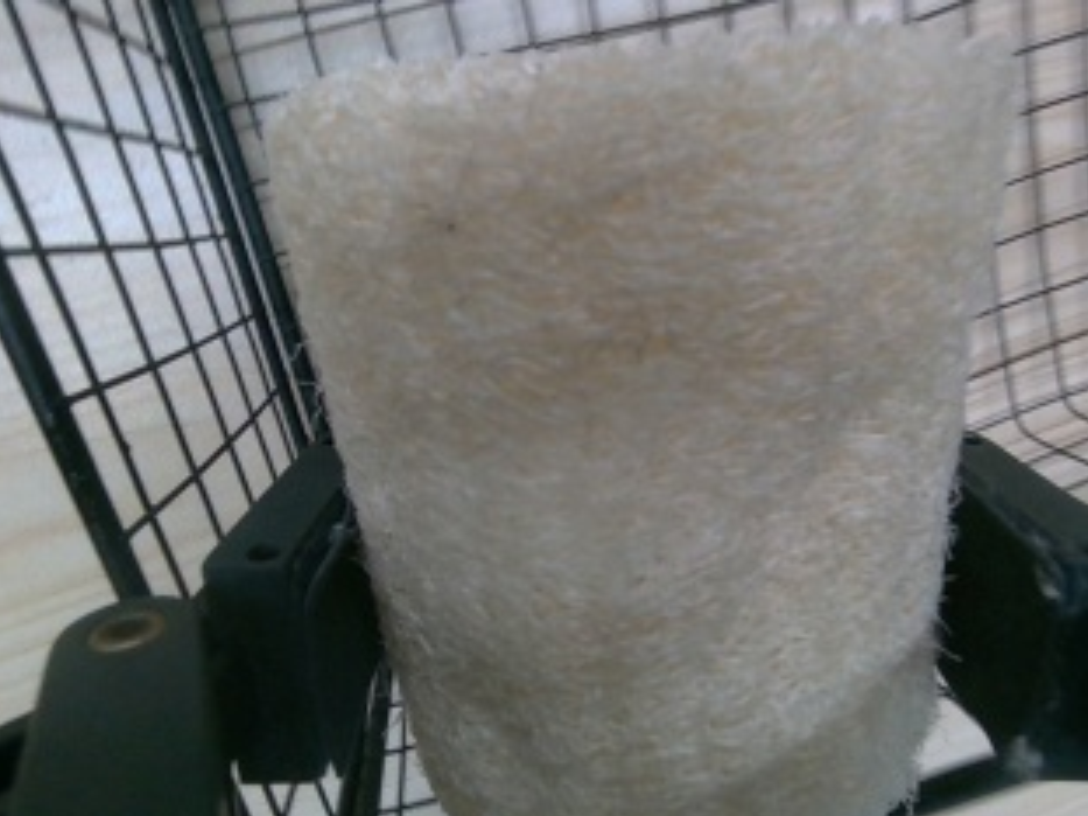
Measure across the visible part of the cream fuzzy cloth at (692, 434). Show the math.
True size ≈ 5.2 cm
Endpoints: (337, 434), (956, 434)
Size in the image = 956 − 337 = 619 px
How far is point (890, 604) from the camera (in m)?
0.066
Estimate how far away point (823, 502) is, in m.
0.060
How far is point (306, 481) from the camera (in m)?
0.082
